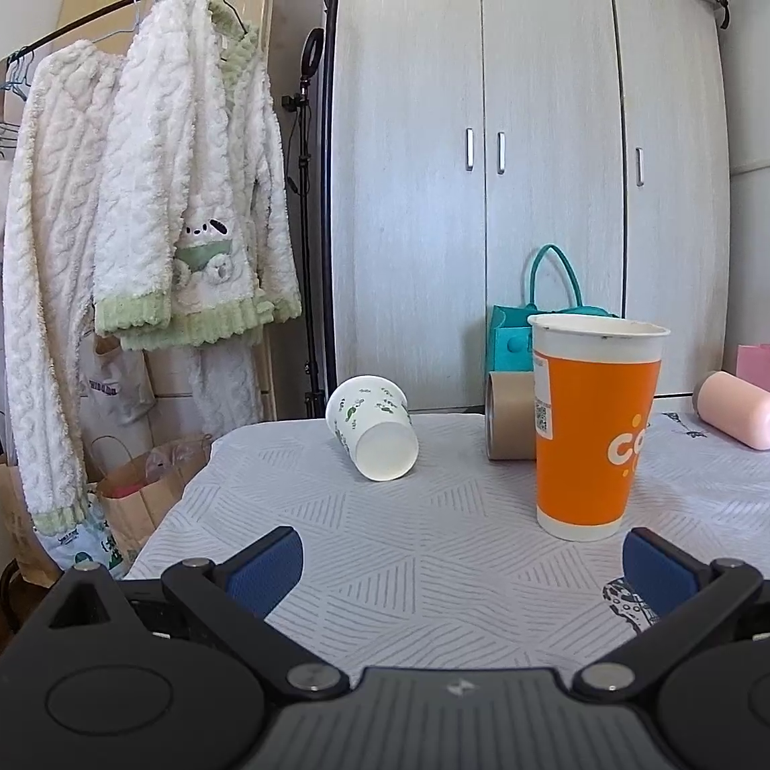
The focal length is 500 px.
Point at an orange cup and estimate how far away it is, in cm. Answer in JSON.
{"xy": [594, 364], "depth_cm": 26.5}
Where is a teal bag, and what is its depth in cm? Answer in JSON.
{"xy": [509, 350], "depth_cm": 95.2}
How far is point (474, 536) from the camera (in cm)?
31.4
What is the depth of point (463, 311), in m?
1.110
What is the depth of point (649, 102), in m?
1.023
